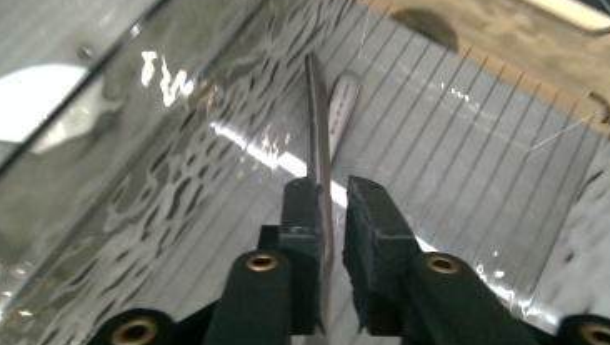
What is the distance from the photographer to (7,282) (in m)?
0.119

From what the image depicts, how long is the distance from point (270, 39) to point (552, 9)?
0.131 meters

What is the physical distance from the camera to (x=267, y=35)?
16.0 centimetres

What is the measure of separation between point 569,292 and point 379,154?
0.323 ft

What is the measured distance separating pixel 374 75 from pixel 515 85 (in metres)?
0.075

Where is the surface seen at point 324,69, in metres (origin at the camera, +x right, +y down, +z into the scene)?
(0.010, -0.055, 0.194)

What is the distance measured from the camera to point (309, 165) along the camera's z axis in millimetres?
177

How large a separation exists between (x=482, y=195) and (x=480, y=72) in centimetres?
6.9

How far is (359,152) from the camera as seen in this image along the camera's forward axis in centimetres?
18.1

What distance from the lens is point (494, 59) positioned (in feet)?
0.646

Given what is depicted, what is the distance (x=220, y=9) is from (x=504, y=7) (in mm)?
139

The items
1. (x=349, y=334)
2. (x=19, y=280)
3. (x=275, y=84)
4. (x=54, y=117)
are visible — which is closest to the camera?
(x=54, y=117)

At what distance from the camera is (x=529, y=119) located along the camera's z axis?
7.46 inches

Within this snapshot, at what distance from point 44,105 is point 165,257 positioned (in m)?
0.094

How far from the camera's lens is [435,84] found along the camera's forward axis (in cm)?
19.4

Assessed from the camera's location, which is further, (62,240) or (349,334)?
(349,334)

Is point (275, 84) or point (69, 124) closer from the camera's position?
point (69, 124)

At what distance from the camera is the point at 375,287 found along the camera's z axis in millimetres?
74

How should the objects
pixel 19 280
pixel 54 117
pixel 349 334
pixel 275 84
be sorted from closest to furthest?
pixel 54 117 < pixel 19 280 < pixel 349 334 < pixel 275 84

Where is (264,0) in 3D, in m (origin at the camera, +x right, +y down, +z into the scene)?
(-0.017, -0.071, 0.149)

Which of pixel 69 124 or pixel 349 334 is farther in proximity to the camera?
pixel 349 334

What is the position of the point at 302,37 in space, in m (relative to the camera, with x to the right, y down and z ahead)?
(-0.001, -0.068, 0.184)

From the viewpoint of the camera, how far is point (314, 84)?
0.185 m
